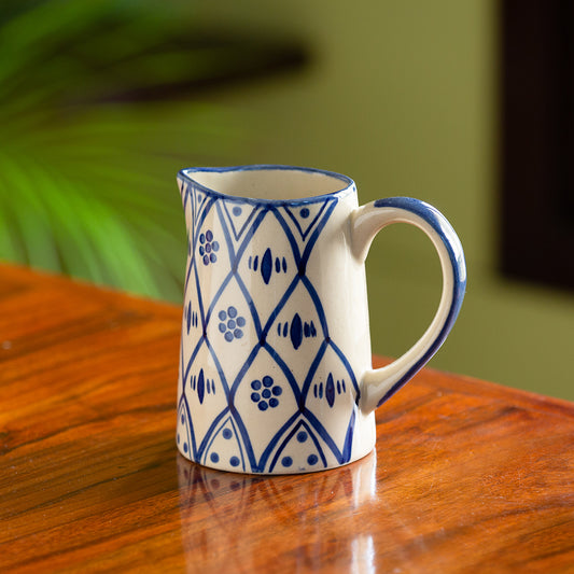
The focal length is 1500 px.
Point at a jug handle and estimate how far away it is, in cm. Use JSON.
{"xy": [448, 298], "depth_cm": 78.6}
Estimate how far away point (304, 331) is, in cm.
79.5
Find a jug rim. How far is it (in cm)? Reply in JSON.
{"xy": [257, 200], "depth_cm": 78.8}
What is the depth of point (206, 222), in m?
0.804
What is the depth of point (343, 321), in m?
0.806
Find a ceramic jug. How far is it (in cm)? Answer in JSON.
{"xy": [289, 318], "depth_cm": 79.3}
